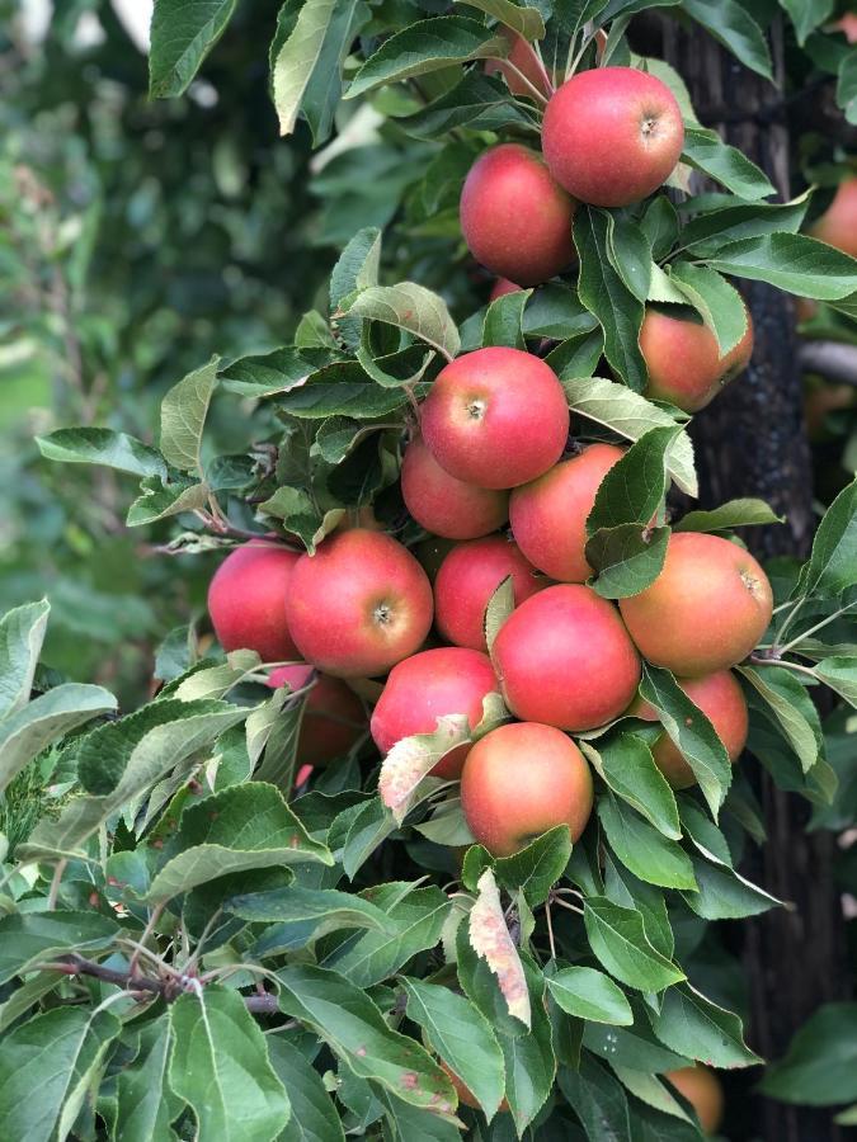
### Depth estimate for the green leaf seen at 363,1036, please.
32in

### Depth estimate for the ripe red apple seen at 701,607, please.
35in

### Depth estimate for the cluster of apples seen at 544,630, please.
35in

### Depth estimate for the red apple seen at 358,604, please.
37in

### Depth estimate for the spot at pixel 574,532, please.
36in

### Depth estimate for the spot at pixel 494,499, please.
37in

